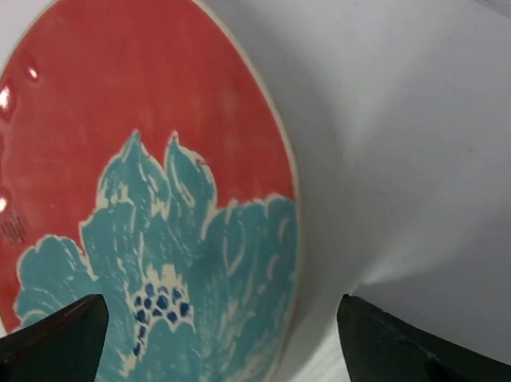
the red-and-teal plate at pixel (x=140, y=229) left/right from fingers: 38 millimetres left.
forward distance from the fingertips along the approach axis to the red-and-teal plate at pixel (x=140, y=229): 55 millimetres.
